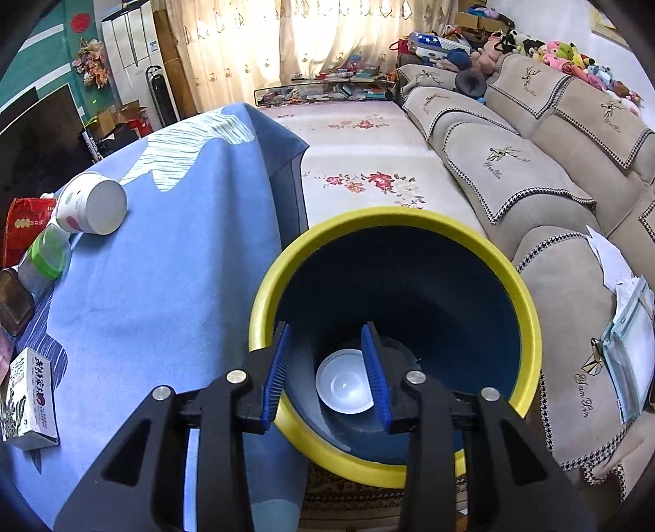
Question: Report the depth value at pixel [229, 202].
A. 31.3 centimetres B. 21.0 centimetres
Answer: B

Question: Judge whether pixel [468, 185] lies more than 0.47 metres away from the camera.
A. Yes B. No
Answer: A

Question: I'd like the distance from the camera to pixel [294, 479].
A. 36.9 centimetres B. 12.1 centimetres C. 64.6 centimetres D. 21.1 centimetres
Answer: B

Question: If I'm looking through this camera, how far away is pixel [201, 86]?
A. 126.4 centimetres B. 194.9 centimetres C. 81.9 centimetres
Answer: B

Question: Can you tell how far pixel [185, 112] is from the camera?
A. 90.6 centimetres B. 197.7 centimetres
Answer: B

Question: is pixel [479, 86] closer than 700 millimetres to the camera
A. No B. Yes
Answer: A

